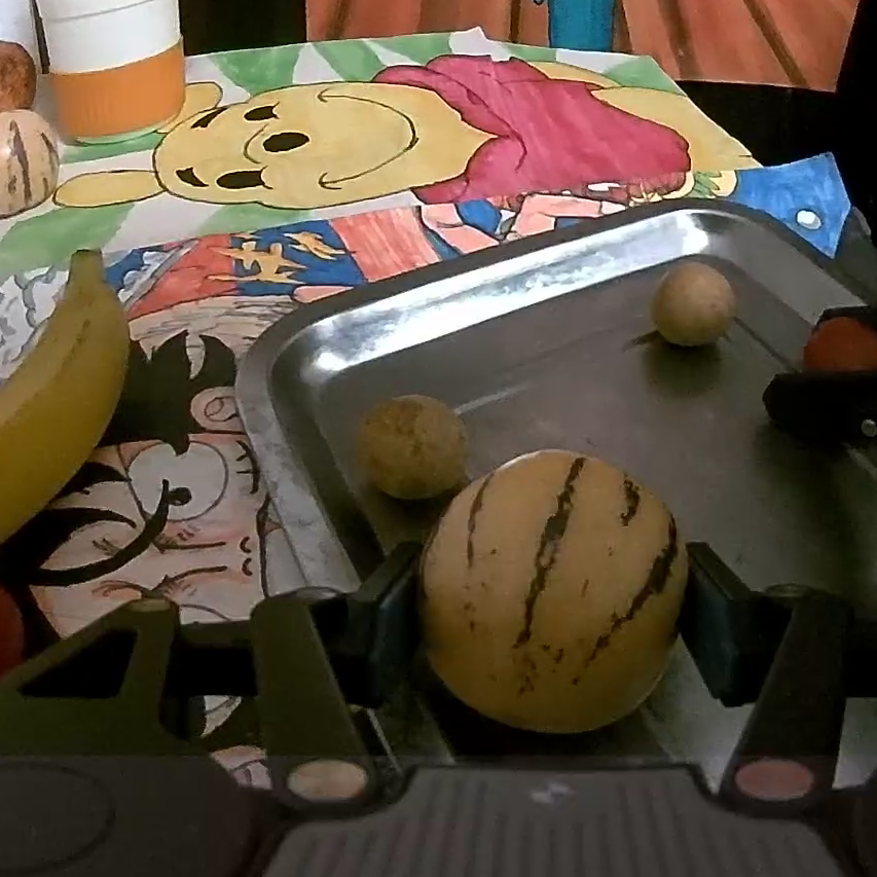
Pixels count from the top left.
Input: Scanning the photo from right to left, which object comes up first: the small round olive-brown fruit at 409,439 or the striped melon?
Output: the striped melon
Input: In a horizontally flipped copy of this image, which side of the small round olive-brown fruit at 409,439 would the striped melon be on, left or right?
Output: left
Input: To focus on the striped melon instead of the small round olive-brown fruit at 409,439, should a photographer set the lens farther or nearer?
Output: nearer
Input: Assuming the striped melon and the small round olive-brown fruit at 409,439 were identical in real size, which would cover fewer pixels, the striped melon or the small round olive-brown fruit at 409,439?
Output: the small round olive-brown fruit
